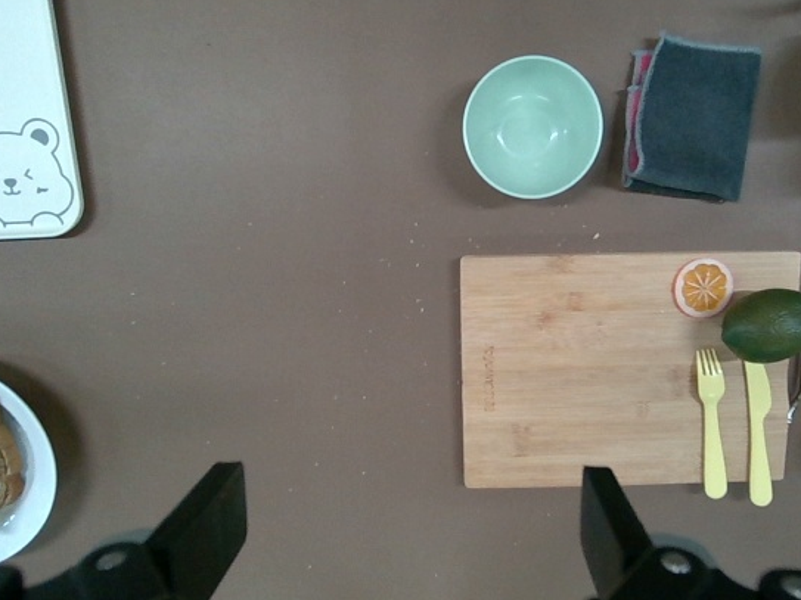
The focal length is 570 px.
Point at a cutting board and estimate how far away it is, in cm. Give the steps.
Location: (578, 344)
Opposite edges: (629, 253), (634, 485)
Apparent size = sqrt((634 - 629)^2 + (485 - 253)^2) = 232 px
Real size: about 23.8 cm
Distance from the camera = focal length * real size / apparent size = 570 * 23.8 / 232 = 58.5 cm
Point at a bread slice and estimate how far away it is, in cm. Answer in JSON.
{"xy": [5, 460], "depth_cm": 56.5}
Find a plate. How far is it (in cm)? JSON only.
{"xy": [8, 528], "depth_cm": 58.3}
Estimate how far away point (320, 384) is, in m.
0.577
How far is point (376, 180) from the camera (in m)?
0.547
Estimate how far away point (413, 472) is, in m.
0.592
